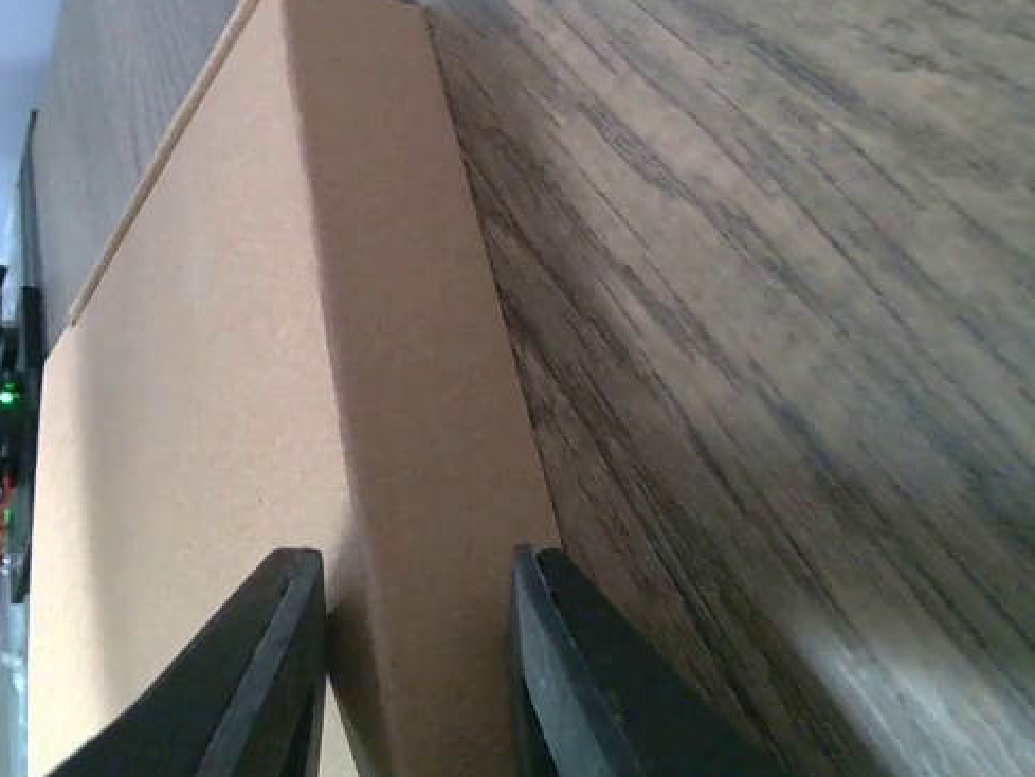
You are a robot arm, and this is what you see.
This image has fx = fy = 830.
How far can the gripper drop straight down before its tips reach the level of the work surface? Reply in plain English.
The tool tip's height over the work surface is 24 mm.

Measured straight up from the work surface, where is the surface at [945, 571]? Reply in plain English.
The surface at [945, 571] is 0 mm above the work surface.

